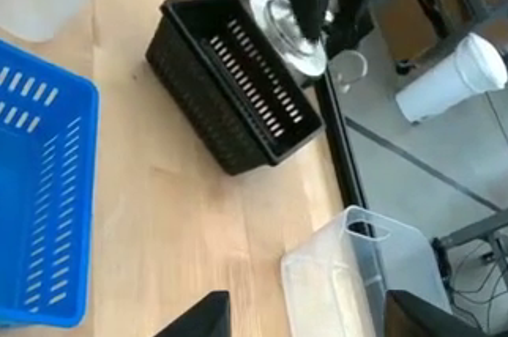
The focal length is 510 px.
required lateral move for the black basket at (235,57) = left
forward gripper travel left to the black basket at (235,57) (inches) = 16.4
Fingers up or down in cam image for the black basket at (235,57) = up
